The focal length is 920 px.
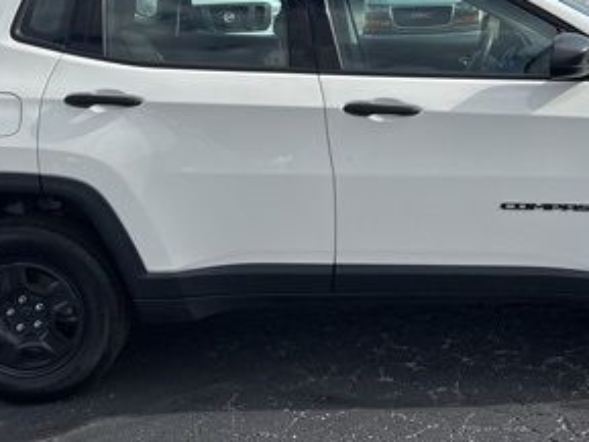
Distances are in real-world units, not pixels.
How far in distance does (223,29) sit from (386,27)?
0.63 metres

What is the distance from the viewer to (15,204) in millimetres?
3751

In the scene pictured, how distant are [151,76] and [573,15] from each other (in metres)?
1.60

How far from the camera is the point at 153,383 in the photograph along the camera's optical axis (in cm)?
396

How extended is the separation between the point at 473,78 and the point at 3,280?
1976mm

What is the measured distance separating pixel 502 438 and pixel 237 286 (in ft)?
3.70

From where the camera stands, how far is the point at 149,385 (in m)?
3.95

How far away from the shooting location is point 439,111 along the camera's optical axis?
10.8 ft

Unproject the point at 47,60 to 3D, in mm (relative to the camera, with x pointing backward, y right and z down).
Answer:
(-3512, -921, -608)

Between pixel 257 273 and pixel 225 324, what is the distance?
1.00 metres

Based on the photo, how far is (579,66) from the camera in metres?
3.18

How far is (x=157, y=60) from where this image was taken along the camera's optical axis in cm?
349

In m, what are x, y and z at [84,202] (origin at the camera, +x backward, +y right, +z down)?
(-3.52, -0.77, -0.07)

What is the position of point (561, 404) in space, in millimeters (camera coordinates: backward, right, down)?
(-3542, 1020, 697)

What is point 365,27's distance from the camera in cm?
346

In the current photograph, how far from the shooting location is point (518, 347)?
405cm

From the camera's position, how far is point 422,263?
138 inches

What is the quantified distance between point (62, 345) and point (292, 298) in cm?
93
